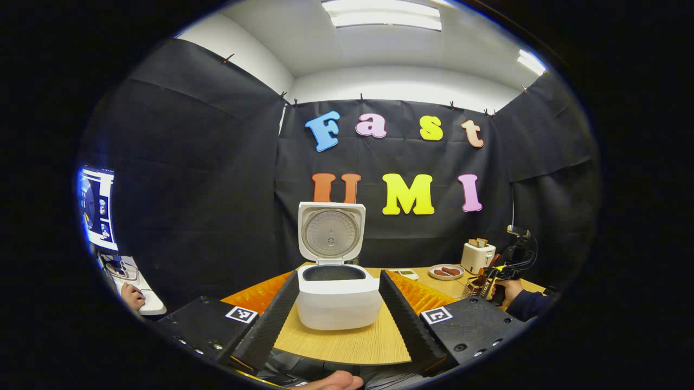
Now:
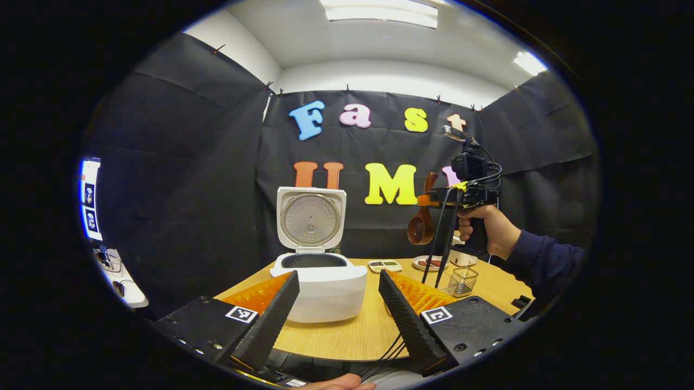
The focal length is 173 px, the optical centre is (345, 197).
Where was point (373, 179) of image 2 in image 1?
[390, 189]
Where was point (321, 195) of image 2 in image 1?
[340, 210]
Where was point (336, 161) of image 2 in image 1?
[354, 173]
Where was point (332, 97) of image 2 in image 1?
[347, 106]
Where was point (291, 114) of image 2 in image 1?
[307, 124]
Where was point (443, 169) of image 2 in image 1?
[459, 177]
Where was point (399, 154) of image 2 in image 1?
[416, 163]
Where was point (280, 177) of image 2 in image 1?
[298, 188]
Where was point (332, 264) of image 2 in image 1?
[351, 276]
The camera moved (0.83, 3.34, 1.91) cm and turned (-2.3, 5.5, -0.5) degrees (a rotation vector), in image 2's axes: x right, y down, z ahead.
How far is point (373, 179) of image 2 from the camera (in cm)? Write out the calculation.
Match in image 1: (390, 189)
Lens distortion: small
Corrected for the turn = (390, 189) rotated by (2.3, -5.5, 0.5) degrees = (373, 183)
Disparity in y = 183 - 179 = 4 px, too small to triangulate
Depth by eye ≈ 113.3 cm
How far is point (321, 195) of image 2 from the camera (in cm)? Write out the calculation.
Match in image 1: (340, 210)
Lens distortion: small
Corrected for the turn = (340, 210) rotated by (2.3, -5.5, 0.5) degrees = (323, 203)
Disparity in y = 203 - 195 = 8 px, too small to triangulate
Depth by eye ≈ 57.1 cm
